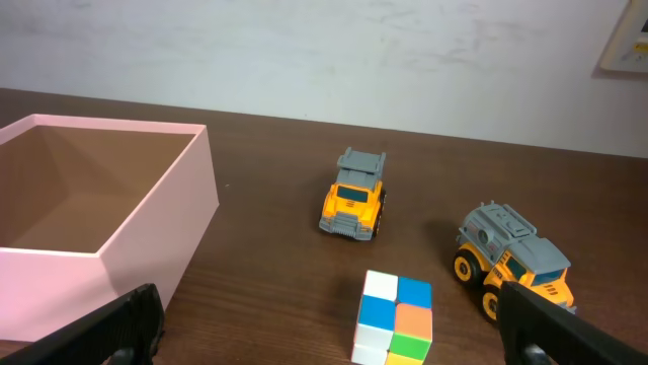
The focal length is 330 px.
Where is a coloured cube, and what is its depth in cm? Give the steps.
Pixel: (392, 340)
Opposite edges: (359, 316), (432, 327)
Size in pixels = sqrt((432 - 359)**2 + (327 - 316)**2) = 74 px
True size ~ 4.9 cm
Distance = focal length * true size / size in pixels = 330 * 4.9 / 74 = 21.9 cm
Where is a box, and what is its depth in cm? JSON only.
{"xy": [108, 198], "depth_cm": 39.3}
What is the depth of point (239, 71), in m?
0.599
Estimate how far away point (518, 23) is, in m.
0.492
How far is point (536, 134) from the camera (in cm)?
57.4
